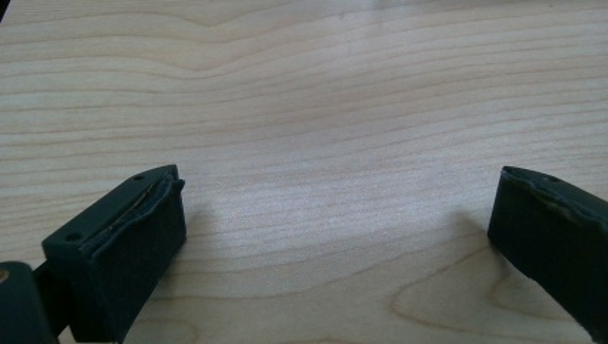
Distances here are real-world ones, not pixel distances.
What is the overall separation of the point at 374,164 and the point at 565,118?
82 mm

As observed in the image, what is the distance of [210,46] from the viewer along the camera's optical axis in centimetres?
13.6

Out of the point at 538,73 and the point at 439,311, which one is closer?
the point at 439,311

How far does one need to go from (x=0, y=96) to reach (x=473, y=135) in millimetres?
185

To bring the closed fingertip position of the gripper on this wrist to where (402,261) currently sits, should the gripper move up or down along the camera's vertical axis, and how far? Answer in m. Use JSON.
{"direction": "down", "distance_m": 0.022}

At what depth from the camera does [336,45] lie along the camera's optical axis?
138 mm

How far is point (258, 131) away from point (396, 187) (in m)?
0.055

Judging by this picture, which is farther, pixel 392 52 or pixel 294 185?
pixel 392 52

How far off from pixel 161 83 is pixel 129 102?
0.047ft

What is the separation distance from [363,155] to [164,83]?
8.5 centimetres

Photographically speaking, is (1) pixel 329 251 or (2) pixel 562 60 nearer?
(1) pixel 329 251

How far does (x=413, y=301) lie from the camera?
97mm

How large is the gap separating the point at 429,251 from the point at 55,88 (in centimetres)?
15.5

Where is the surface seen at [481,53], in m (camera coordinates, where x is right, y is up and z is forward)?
(0.078, 0.053, 0.137)

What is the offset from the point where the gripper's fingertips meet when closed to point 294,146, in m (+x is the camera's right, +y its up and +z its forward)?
(-0.013, 0.017, 0.003)

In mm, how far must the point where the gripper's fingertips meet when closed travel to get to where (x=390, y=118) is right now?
39

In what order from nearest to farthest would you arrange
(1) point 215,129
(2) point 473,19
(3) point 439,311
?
(3) point 439,311 → (1) point 215,129 → (2) point 473,19

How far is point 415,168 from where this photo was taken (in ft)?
0.375

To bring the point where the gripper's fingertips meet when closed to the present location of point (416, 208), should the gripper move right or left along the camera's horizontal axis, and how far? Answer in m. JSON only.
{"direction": "right", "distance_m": 0.030}

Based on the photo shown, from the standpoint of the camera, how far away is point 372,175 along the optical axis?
113 mm

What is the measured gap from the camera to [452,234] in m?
0.105

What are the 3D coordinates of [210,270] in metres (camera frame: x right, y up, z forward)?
(-0.030, -0.031, 0.098)

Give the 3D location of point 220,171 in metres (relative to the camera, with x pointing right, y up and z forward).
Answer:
(-0.030, 0.000, 0.112)

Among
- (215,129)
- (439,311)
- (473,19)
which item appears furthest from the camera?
(473,19)

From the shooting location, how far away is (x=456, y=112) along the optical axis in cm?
12.5

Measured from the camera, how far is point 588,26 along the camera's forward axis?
143 millimetres

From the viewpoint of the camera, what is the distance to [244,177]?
11.1cm
